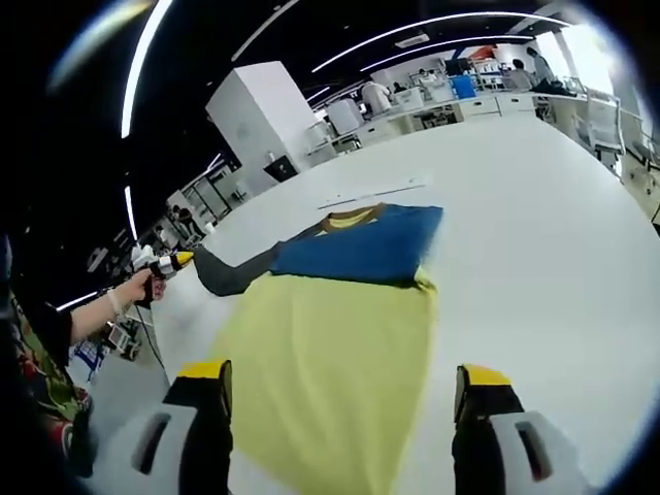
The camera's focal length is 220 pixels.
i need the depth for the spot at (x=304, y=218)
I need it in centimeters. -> 55.8
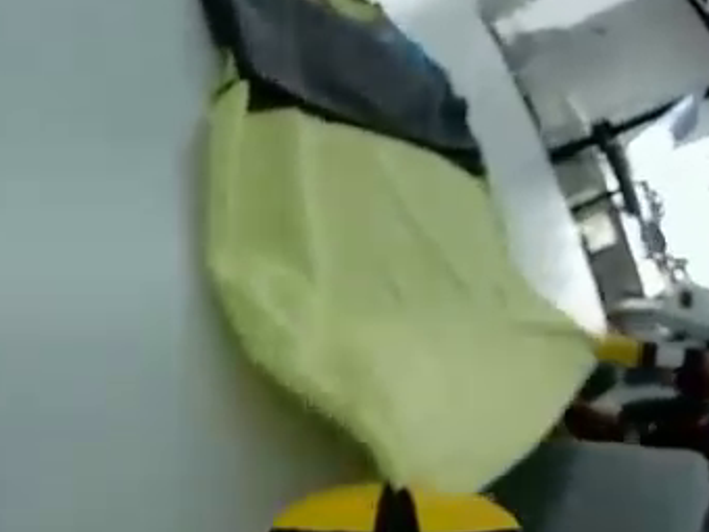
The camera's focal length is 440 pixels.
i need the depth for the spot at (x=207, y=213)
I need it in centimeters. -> 19.3
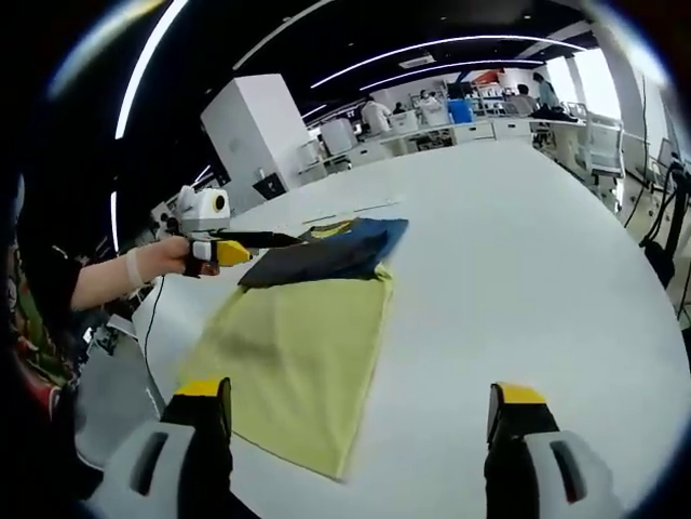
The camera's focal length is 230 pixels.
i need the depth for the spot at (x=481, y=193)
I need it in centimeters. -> 38.7
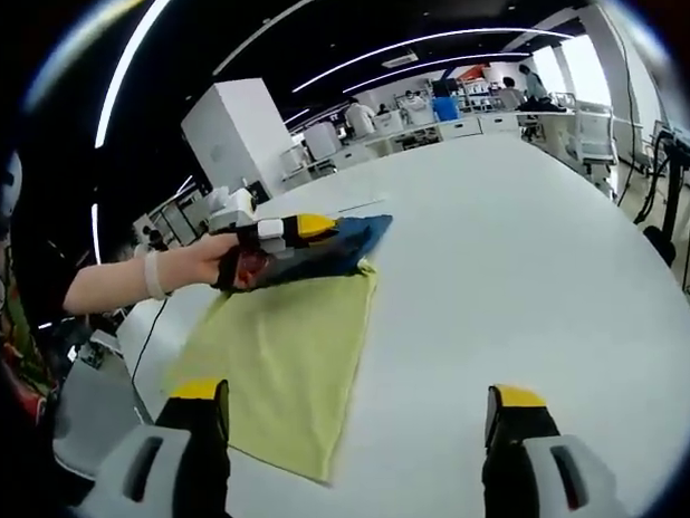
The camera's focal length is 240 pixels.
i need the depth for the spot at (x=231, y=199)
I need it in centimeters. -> 30.9
